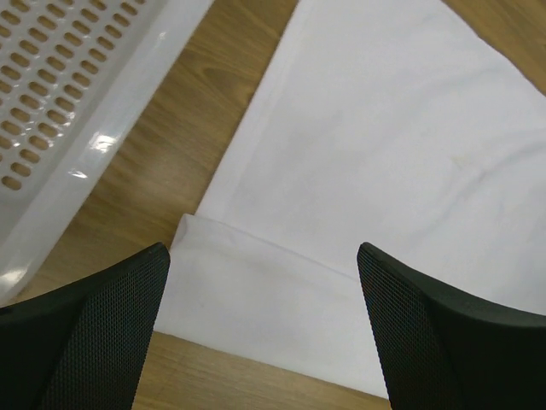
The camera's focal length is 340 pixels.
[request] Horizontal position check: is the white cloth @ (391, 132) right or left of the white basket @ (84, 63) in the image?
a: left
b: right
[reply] b: right
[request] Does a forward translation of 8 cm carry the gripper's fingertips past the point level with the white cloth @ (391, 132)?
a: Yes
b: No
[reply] b: No
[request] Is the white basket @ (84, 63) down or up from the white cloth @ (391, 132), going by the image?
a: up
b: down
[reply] a: up
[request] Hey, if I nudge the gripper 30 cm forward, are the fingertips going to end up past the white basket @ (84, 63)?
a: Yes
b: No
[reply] a: Yes
